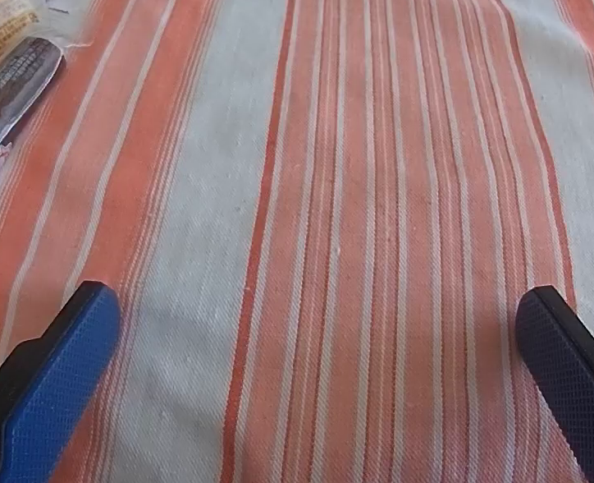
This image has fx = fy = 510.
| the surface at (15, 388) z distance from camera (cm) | 7.5 |
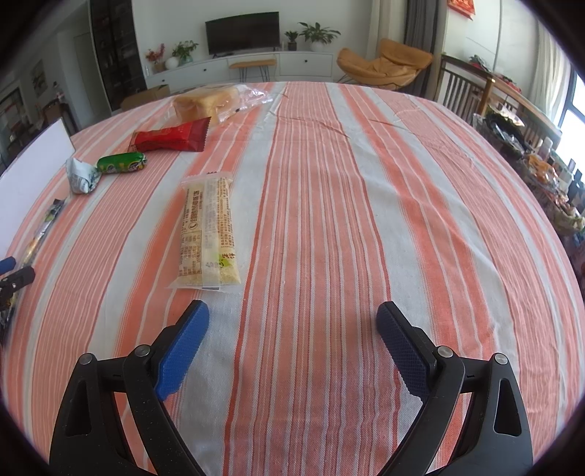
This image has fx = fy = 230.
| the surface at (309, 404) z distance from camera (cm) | 8.6 |
